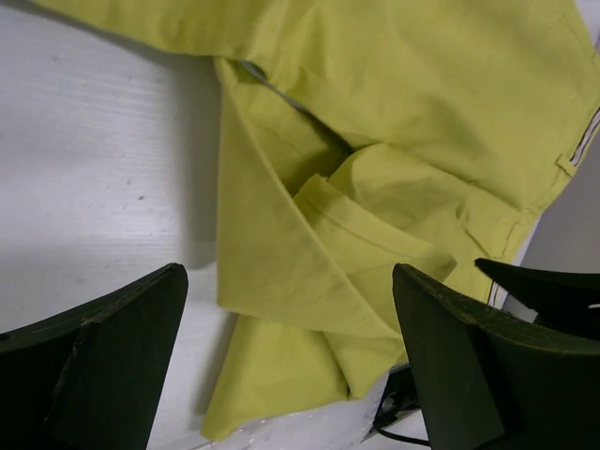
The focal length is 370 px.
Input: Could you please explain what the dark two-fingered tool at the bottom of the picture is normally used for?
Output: It is a gripper, normally used for grasping and moving objects.
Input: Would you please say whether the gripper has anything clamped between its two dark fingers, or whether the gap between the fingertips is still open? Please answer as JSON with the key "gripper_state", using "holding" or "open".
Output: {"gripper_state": "open"}
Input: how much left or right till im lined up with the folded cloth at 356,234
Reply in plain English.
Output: I'd say 3.8 cm to the right.
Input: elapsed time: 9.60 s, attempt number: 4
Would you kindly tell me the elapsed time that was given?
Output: The elapsed time given was 9.60 s.
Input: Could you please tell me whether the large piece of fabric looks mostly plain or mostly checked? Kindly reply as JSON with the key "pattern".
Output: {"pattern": "plain"}
